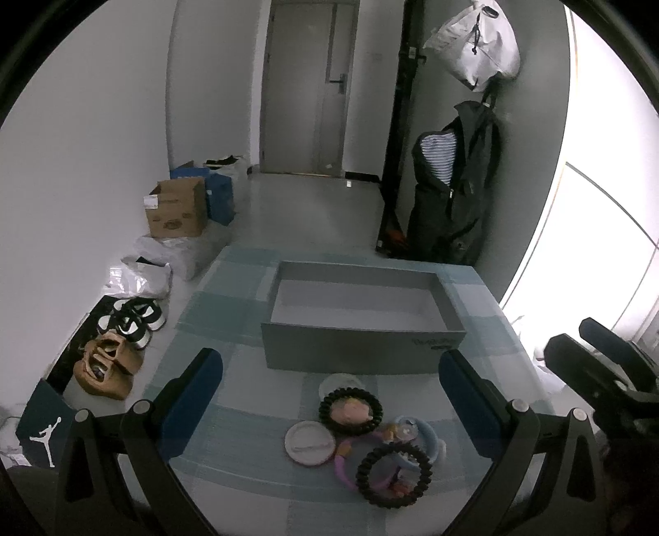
For this image, is the camera closer to point <187, 406> or not, when compared with point <289, 106>?
Answer:
yes
farther from camera: point <169, 349> or point <257, 478>? Answer in a sentence.
Answer:
Comparing how far point <169, 349> and point <257, 478> are from the camera, the farther is point <169, 349>.
Work out how far point <286, 132> is from the camera's viewpoint. Answer in a sentence.
Answer:
Point <286, 132> is at a depth of 2120mm.
Nearer to camera: point <201, 102>, or point <266, 325>? Answer in a sentence.
Answer:
Looking at point <201, 102> and point <266, 325>, the camera sits closer to point <266, 325>.
